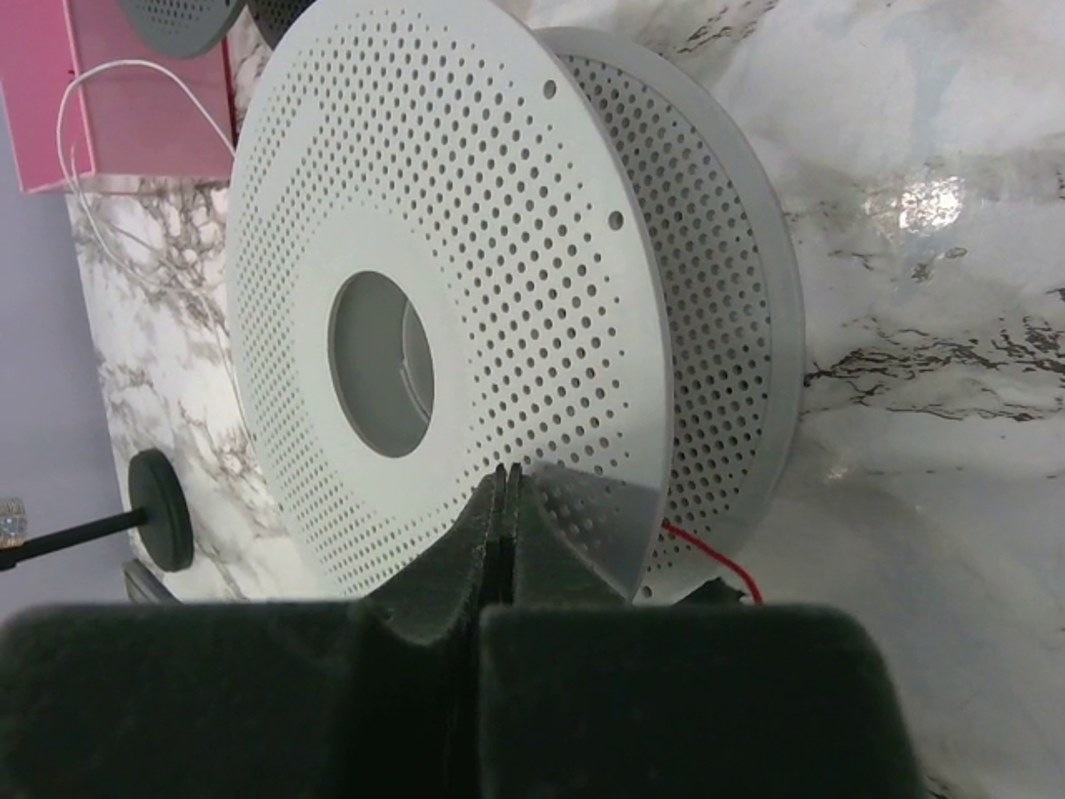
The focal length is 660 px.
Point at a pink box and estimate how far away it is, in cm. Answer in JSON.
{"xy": [130, 124], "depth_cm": 32.3}
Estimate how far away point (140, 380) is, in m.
0.586
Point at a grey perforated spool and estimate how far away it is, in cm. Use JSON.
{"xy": [704, 192], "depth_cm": 17.4}
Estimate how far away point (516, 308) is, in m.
0.142
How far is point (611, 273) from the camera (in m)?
0.123
